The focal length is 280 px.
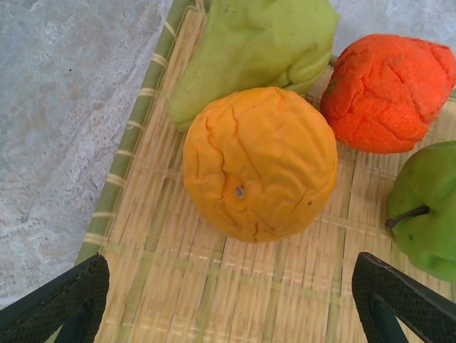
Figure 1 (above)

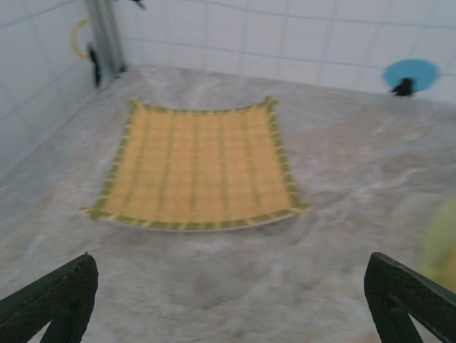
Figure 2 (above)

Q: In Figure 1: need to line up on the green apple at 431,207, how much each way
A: Right: 9 cm, then up: 0 cm
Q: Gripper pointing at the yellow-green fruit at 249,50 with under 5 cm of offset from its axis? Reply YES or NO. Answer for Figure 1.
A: NO
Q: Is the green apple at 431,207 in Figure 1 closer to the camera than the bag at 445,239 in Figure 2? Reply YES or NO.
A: YES
